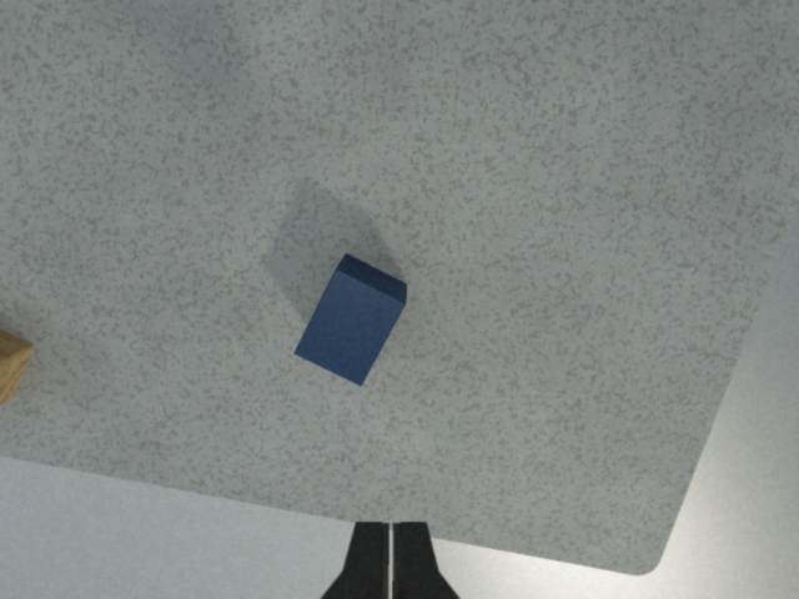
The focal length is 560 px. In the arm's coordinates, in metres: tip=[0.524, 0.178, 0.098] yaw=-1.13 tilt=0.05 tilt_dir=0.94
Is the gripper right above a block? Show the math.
Block: at (352, 320)
Where the gripper would land: (398, 370)
Error right in the image ≈ -0.019 m
Error up in the image ≈ 0.038 m
Image right, in the arm's axes = (cos(yaw), sin(yaw)) = (cos(-1.13), sin(-1.13)) = (0.427, -0.904)
Image up, in the arm's axes = (-sin(yaw), cos(yaw)) = (0.904, 0.427)
Move = error right × image right + error up × image up = -0.019 × (0.427, -0.904) + 0.038 × (0.904, 0.427) = (0.026, 0.033) m
New position = tip + move = (0.524, 0.178) + (0.026, 0.033) = (0.550, 0.211) m
Distance to move = √(0.026² + 0.033²) = 0.042 m
Lined up (within 0.02 m)? 0.042 ≥ 0.02, so no
